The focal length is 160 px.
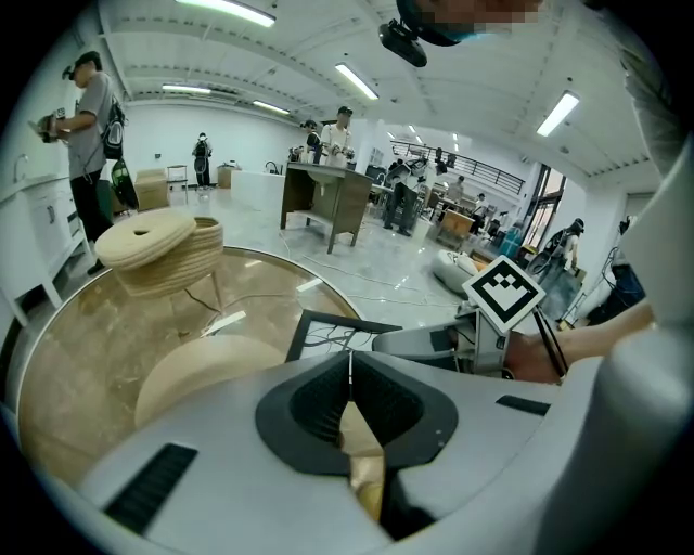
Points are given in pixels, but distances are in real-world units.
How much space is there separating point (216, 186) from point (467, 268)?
634.9cm

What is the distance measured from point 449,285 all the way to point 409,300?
63.0 centimetres

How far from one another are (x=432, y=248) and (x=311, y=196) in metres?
2.222

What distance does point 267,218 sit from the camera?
207.0cm

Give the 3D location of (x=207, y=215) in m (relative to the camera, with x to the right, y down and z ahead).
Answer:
(-1.979, -0.826, 1.807)

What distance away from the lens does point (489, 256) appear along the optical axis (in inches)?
113.22

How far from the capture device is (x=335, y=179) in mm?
1395

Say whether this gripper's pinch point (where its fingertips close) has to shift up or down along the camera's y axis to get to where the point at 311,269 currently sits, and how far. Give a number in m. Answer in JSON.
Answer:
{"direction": "up", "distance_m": 0.088}

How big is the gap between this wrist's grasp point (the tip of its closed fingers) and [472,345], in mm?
134

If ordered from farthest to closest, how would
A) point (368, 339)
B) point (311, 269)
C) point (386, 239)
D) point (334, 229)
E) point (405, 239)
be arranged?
point (405, 239) > point (386, 239) > point (334, 229) > point (311, 269) > point (368, 339)

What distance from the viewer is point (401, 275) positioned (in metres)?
1.523

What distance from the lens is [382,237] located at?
2513mm

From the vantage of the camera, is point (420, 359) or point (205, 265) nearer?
point (420, 359)

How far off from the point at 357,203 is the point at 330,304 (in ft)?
4.542

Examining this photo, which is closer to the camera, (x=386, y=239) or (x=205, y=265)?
(x=205, y=265)

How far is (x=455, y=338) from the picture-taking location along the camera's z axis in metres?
0.158

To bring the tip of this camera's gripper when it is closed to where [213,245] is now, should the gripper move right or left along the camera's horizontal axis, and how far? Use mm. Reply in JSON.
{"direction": "left", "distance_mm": 252}

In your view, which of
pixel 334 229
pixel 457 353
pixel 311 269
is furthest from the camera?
pixel 334 229

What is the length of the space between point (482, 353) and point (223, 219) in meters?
2.502

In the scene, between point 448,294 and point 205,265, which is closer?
point 205,265

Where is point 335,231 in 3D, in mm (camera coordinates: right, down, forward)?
(-117, -380, 1430)

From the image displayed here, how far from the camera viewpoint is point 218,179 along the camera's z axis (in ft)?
12.579

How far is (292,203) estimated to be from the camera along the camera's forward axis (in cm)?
173.8

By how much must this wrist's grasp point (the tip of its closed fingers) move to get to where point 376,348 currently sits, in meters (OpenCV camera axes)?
(0.029, 0.045, 0.092)

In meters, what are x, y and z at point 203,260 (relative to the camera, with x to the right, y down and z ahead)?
(-0.254, -0.023, 0.230)

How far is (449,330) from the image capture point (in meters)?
0.165

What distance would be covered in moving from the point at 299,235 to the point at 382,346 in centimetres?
173.5
